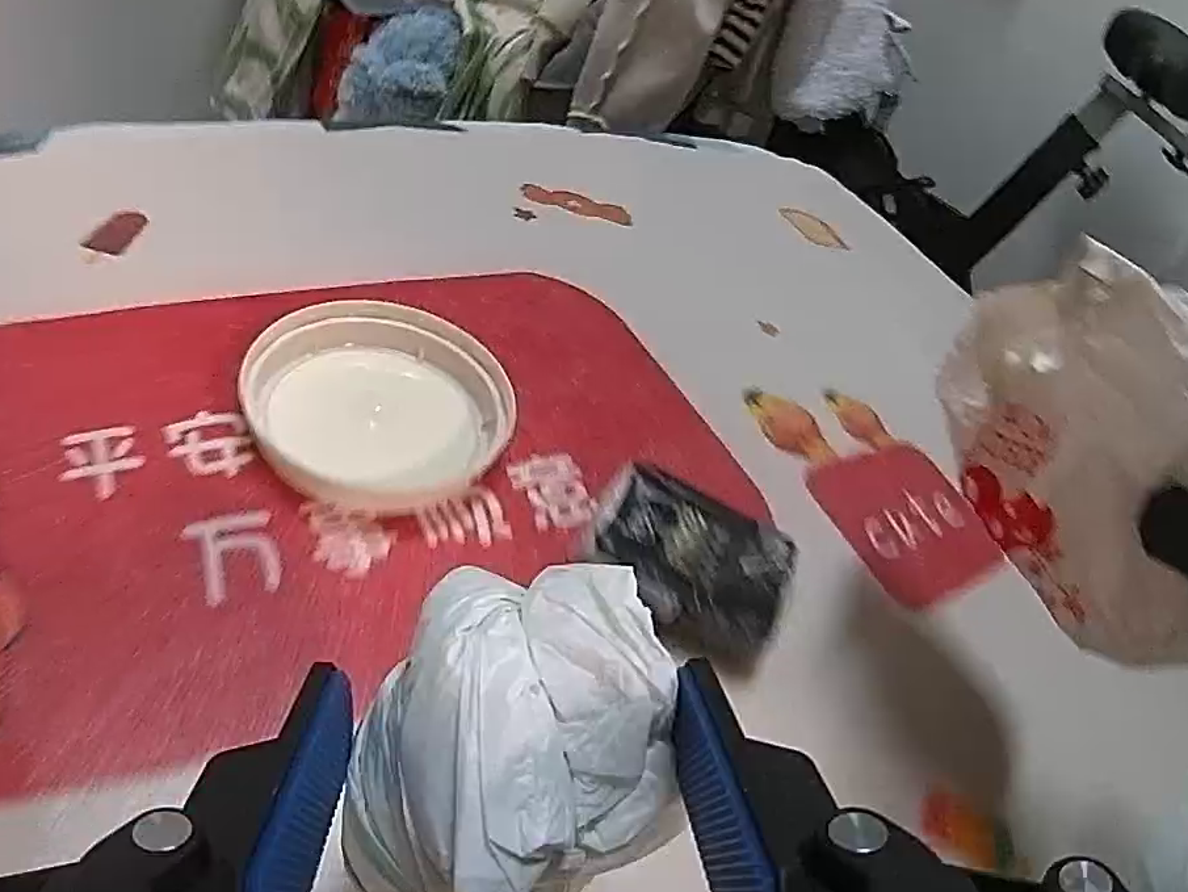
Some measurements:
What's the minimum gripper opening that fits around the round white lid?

9.1 centimeters

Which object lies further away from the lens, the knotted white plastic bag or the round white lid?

the round white lid

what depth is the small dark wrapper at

24.1 centimeters

